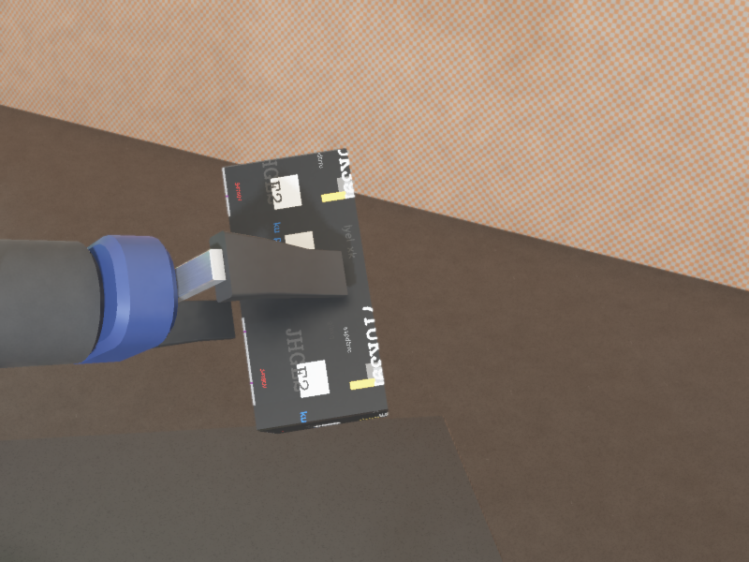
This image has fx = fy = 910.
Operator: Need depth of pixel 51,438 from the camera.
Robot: It's 88.8 cm away.
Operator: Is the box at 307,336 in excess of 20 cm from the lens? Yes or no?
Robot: Yes
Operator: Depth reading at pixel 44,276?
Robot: It's roughly 35.5 cm from the lens.
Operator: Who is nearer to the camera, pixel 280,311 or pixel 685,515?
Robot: I'd say pixel 280,311.
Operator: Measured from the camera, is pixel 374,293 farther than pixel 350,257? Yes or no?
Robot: Yes
